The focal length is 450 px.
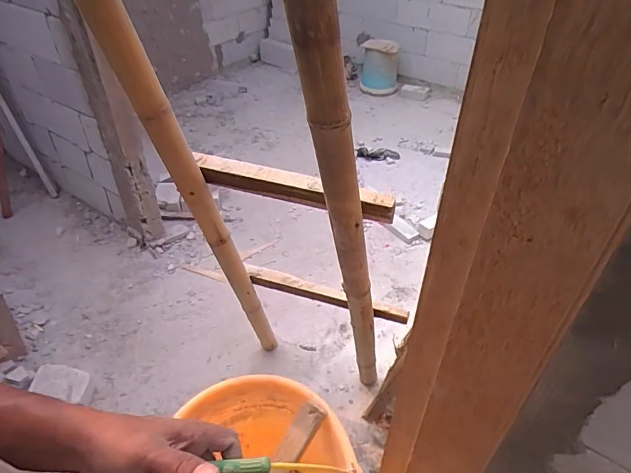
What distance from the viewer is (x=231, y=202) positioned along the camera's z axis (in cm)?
238.4

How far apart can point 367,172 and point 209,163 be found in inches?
72.39

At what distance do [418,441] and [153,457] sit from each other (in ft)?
0.92

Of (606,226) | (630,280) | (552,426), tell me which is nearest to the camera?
(606,226)

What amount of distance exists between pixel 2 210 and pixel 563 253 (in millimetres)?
2708

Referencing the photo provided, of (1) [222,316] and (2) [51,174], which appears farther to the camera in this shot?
(2) [51,174]

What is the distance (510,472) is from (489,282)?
654 mm

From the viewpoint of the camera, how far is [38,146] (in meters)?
2.21

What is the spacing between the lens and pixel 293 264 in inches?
81.57

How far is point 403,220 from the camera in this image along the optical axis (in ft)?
7.47

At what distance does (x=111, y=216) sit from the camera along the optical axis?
7.308 feet

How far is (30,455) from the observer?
15.01 inches

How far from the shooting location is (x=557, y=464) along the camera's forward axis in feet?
2.36

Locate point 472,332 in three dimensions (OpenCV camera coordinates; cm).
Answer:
(12.2, 7.4, 34.8)

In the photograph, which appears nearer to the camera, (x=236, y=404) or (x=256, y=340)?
(x=236, y=404)

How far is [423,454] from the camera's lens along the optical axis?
49.4cm

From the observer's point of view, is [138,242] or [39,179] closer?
[138,242]

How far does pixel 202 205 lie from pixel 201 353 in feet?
3.15

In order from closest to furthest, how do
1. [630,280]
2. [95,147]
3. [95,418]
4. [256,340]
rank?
[95,418]
[630,280]
[256,340]
[95,147]

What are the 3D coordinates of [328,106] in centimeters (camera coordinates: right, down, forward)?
(1.8, -17.7, 61.4)

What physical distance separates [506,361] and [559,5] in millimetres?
247

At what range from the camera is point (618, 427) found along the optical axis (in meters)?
0.61

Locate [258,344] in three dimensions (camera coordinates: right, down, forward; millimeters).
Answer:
(-220, 419, 1739)
